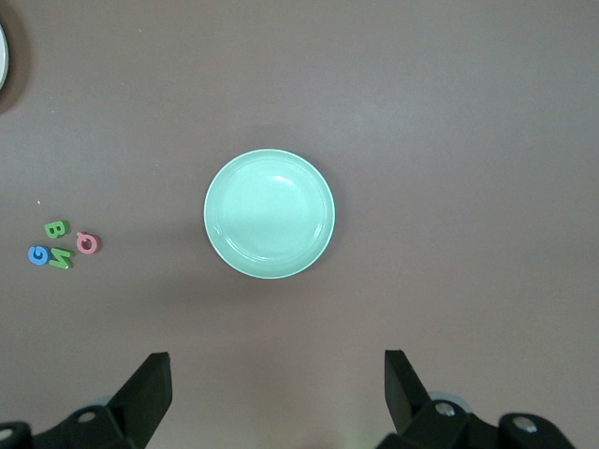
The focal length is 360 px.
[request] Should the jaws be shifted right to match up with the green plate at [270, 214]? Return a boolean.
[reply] False
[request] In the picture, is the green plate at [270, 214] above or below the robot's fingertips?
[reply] Above
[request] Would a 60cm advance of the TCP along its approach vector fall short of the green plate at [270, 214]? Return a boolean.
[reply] False
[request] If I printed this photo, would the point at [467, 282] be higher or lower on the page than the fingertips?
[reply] Higher
